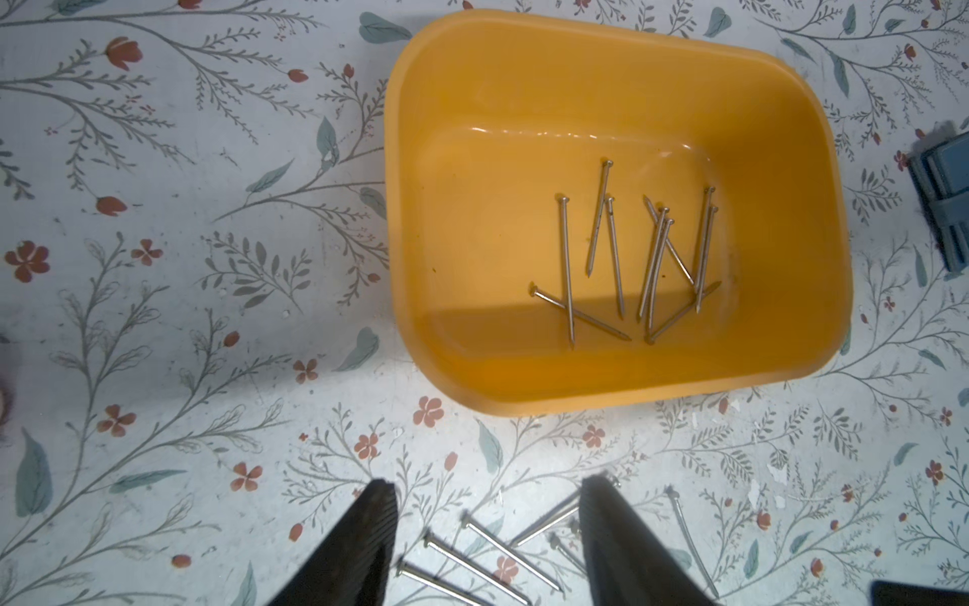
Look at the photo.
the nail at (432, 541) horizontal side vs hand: left
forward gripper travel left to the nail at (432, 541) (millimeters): 48
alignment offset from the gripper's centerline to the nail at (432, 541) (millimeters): left 28 / down 104
